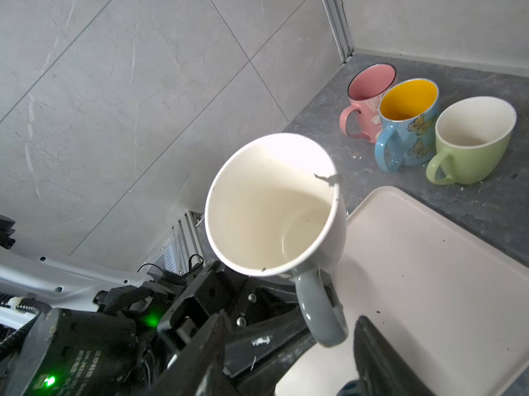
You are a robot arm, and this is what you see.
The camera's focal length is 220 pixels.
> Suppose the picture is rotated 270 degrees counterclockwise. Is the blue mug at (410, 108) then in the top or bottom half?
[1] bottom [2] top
1
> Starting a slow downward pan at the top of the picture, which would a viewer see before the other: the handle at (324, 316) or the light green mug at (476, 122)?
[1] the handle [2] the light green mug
2
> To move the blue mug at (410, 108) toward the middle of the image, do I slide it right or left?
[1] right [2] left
2
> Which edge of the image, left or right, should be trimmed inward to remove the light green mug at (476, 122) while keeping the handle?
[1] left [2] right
2
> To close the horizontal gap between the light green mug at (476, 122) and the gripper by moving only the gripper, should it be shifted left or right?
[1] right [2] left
1
